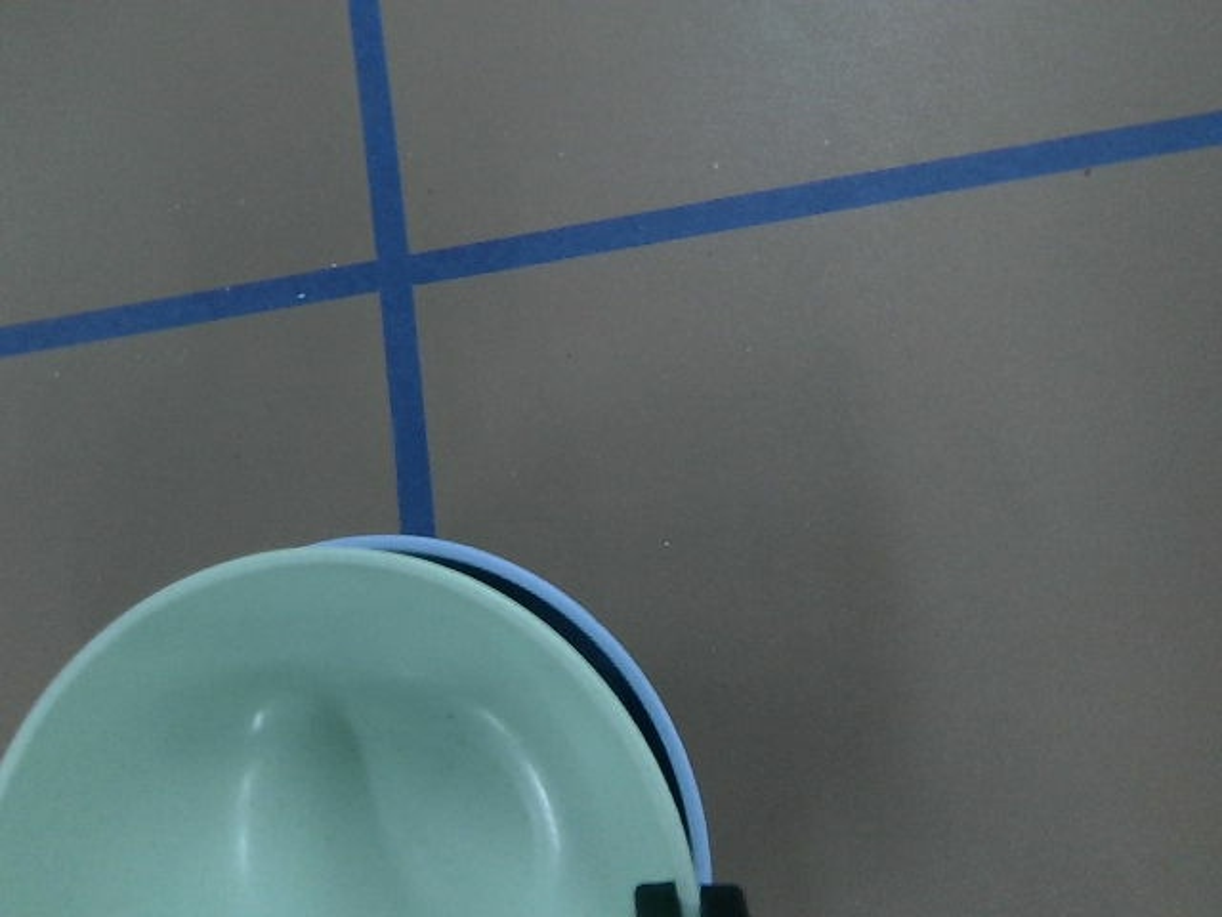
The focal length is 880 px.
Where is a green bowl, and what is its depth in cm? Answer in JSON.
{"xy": [316, 730], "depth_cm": 20.0}
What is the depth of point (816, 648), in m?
0.232
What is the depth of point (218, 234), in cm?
27.0
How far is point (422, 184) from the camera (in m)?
0.266
